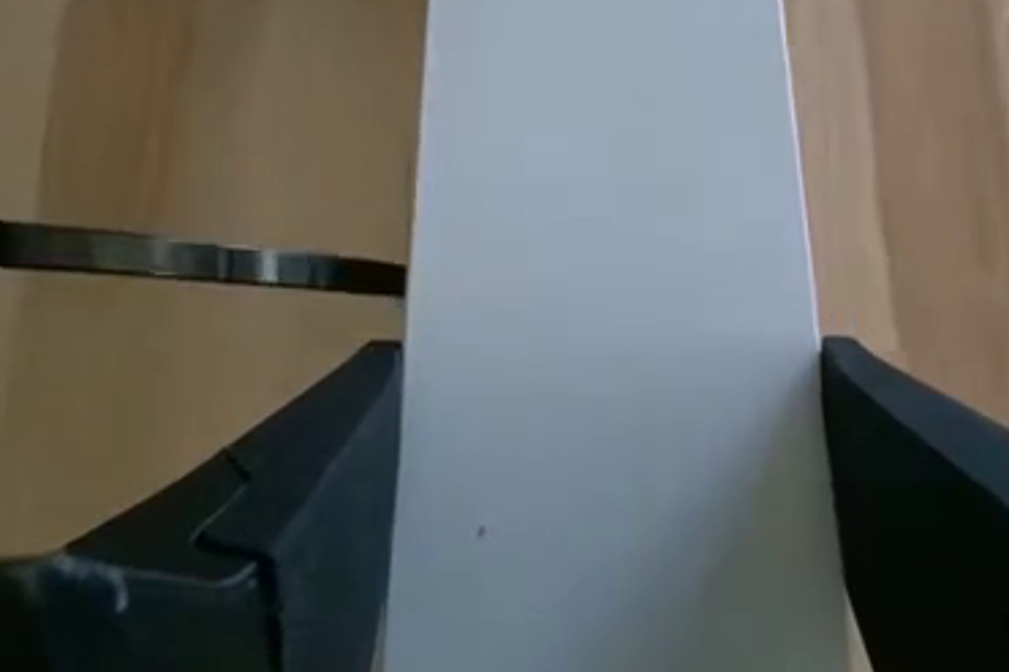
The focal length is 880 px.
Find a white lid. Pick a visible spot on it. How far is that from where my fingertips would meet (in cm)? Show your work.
Where the fingertips would meet: at (611, 384), depth ≈ 10.9 cm
White lid: at (602, 208), depth ≈ 11.3 cm
Forward = object depth − fingertip depth = 11.3 − 10.9 = 0.4 cm
Right of the fingertips ≈ -0.1 cm
Down from the fingertips ≈ -2.2 cm
Straight-line distance = √(forward² + right² + down²) = √(0.4² + (-0.1)² + (-2.2)²) = 2.2 cm
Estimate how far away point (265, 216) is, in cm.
18.6
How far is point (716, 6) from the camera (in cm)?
12.5
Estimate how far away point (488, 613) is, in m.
0.09
